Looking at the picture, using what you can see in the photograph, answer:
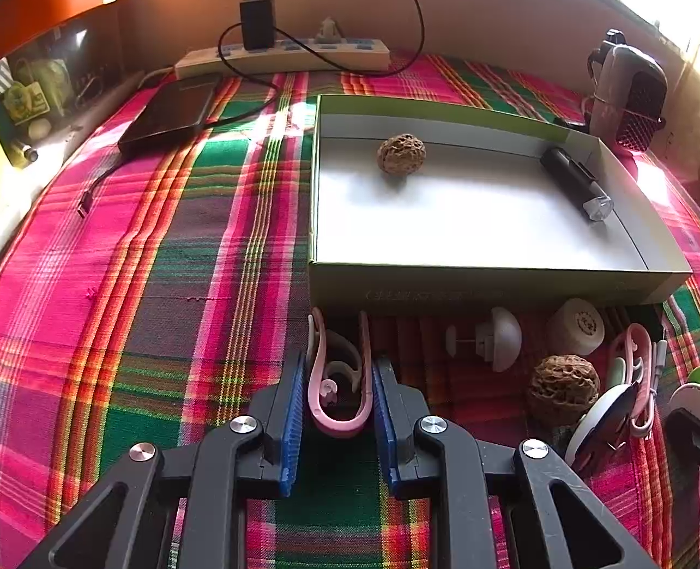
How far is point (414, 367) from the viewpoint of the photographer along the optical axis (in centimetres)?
13.1

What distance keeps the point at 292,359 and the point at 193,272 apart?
0.079m

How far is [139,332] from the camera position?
131 millimetres

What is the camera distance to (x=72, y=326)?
12.8 centimetres

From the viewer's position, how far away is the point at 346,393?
0.378 ft

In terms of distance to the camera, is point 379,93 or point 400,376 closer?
point 400,376

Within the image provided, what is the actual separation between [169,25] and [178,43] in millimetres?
36

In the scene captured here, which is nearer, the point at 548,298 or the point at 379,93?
the point at 548,298

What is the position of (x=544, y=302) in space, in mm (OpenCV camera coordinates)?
(92, 9, 139)

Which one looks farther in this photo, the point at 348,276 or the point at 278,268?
the point at 278,268

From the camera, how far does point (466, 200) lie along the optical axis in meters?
0.191

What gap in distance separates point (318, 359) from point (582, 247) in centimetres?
18.1

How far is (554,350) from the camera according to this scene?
130 millimetres

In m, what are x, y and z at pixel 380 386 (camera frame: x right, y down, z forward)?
(0.009, 0.031, 0.098)

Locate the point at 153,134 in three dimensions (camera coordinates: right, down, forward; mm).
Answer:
(-151, -116, 208)

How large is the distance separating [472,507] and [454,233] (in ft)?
0.477

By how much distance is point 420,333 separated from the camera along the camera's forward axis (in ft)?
0.461

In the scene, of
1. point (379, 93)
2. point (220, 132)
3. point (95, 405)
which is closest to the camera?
point (95, 405)

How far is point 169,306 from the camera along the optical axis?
0.141m

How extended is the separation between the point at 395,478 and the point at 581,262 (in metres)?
0.176

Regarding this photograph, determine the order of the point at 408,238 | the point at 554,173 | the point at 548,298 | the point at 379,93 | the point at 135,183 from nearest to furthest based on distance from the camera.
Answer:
the point at 548,298 < the point at 408,238 < the point at 135,183 < the point at 554,173 < the point at 379,93

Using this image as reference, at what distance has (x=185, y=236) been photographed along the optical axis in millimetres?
166

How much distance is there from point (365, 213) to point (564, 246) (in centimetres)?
12.6
